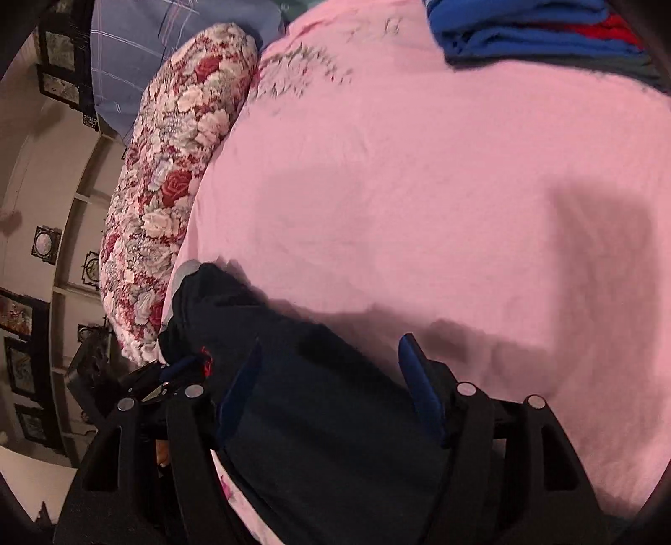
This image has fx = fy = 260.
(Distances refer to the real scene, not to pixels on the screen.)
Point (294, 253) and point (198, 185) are 35.4 centimetres apart.
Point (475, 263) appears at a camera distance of 12.6 centimetres.
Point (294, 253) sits 22.1 centimetres from the camera.
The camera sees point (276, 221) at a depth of 25.1 centimetres.
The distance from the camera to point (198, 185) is 43.9 centimetres.
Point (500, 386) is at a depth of 9.9 centimetres.
